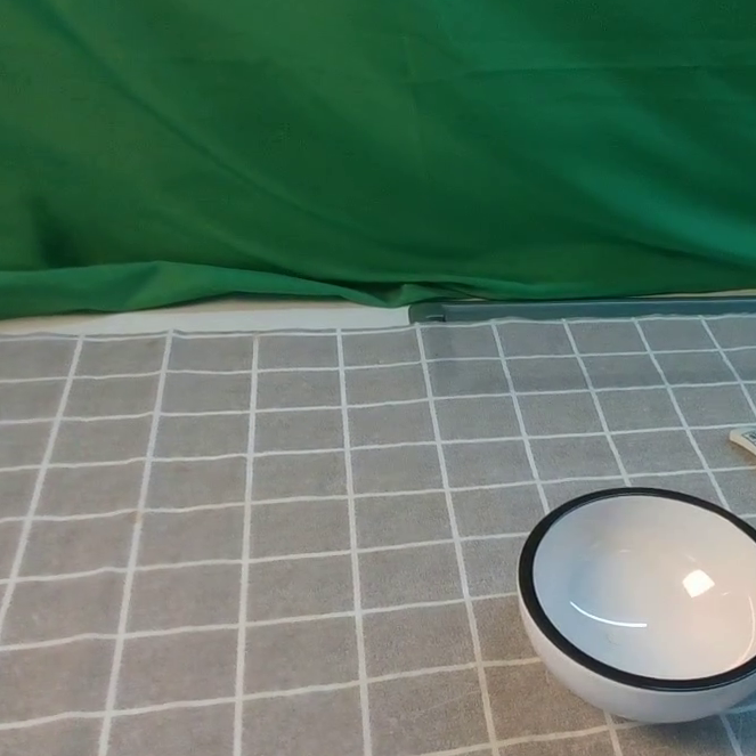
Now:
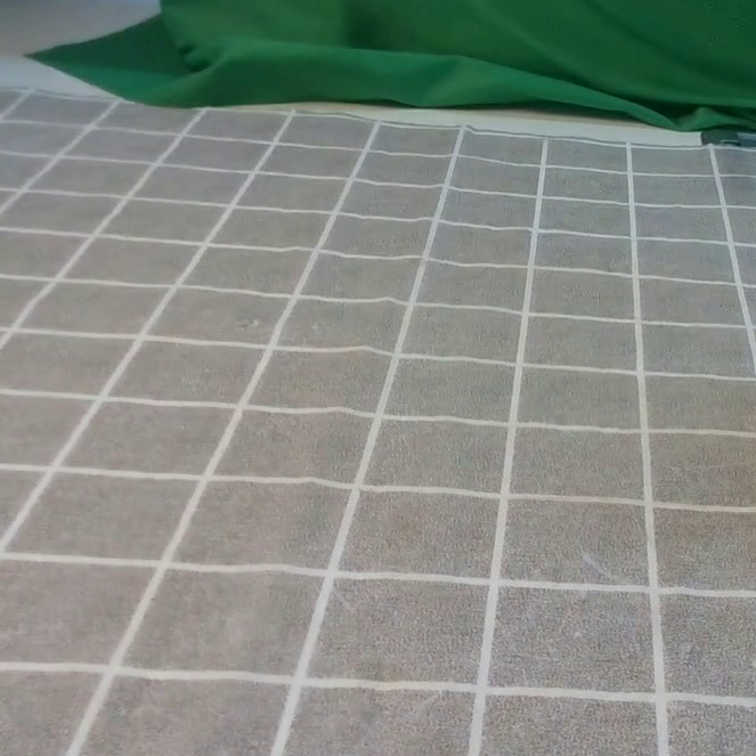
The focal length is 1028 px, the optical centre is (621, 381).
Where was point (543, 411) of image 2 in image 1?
[267, 676]
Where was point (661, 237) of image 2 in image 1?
[374, 444]
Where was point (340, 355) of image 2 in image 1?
[63, 647]
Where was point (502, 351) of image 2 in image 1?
[224, 612]
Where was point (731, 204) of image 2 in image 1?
[437, 395]
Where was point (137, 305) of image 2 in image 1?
out of view
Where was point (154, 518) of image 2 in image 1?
out of view
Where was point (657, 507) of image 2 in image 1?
out of view
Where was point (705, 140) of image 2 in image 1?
[412, 318]
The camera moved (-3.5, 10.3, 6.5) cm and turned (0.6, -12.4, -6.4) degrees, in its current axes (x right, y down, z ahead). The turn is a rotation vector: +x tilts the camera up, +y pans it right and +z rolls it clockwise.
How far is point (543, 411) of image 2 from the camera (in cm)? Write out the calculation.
Same point in image 1: (267, 676)
Lens distortion: small
With the camera's turn undone = (267, 676) rotated by (-0.6, 12.4, 6.4) degrees = (472, 645)
Disparity in y = 645 - 411 = 234 px
Pixels from centre = 645 - 381 = 264 px
Depth = (focal length * move down - pixels from centre * move ahead) / disparity = (1028 * 10.3 - 264 * 6.5) / 234 = (10588.4 - 1716) / 234 = 8872.4 / 234 = 37.9 cm
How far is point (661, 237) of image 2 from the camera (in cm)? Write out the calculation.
Same point in image 1: (374, 444)
Lens distortion: small
With the camera's turn undone = (374, 444) rotated by (-0.6, 12.4, 6.4) degrees = (595, 438)
Disparity in y = 438 - 237 = 201 px
Pixels from centre = 438 - 381 = 57 px
Depth = (focal length * move down - pixels from centre * move ahead) / disparity = (1028 * 10.3 - 57 * 6.5) / 201 = (10588.4 - 370.5) / 201 = 10217.9 / 201 = 50.8 cm
